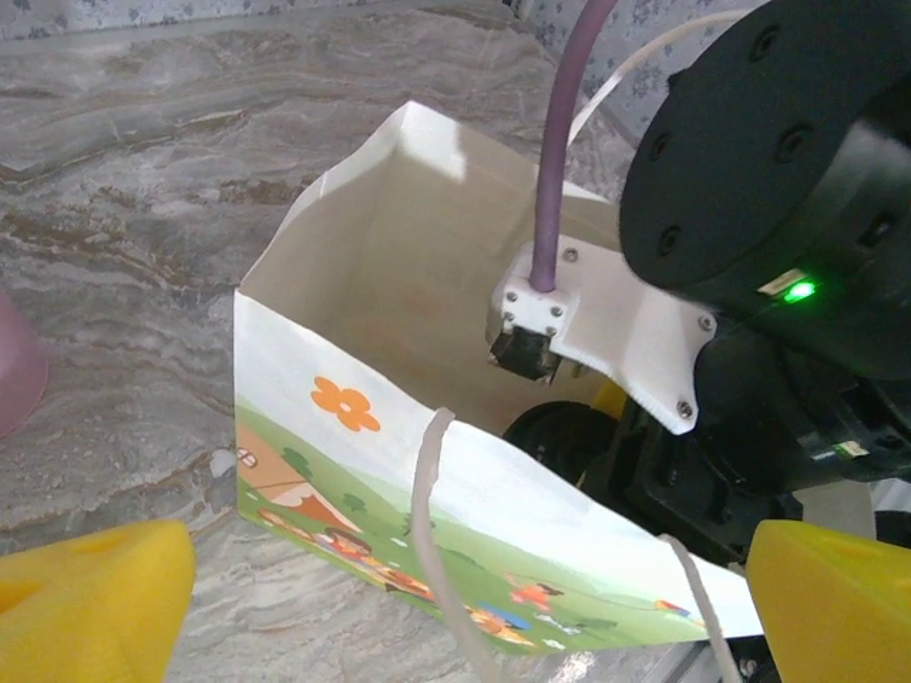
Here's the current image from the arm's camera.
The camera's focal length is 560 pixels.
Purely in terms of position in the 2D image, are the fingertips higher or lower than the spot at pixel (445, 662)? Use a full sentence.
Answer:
The fingertips are higher in the 2D image.
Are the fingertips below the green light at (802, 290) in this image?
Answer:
Yes.
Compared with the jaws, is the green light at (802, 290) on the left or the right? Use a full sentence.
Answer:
With the gripper as reference, the green light at (802, 290) sits to the right.
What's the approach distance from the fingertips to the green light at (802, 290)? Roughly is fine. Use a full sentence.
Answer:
The axial distance from the jaws to the green light at (802, 290) is 0.02 metres.
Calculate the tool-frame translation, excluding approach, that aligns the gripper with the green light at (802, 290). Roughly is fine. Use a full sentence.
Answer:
Aligning the claw with the green light at (802, 290) in the end effector's frame takes 0.06 metres right and 0.04 metres up.
